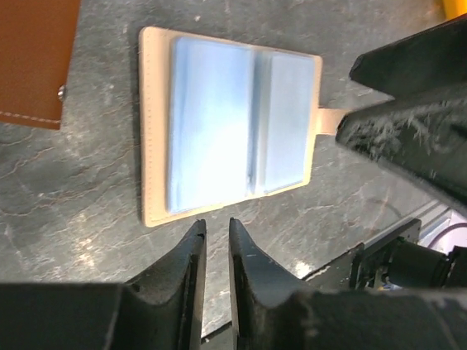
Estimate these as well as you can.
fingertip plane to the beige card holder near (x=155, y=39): 7.5 centimeters
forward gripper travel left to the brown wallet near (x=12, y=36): 3.4 centimeters
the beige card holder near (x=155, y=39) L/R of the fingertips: Left
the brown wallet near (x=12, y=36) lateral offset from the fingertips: Left 7.3 centimeters
